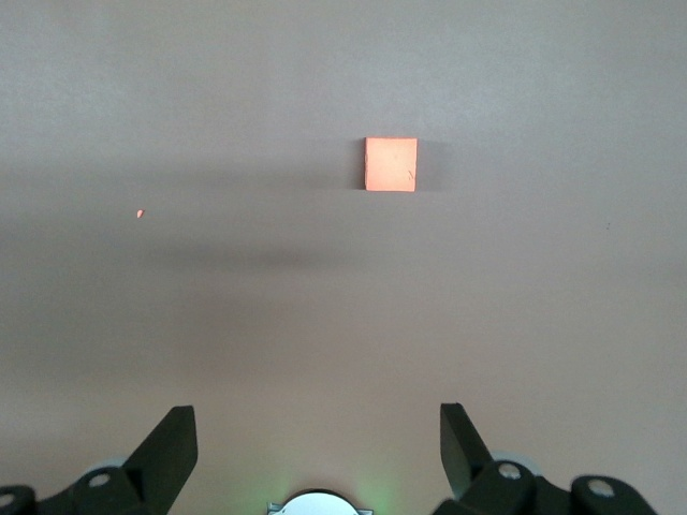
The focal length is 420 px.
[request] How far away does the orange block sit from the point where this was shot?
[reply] 49 cm.
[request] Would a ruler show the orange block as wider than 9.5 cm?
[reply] No.
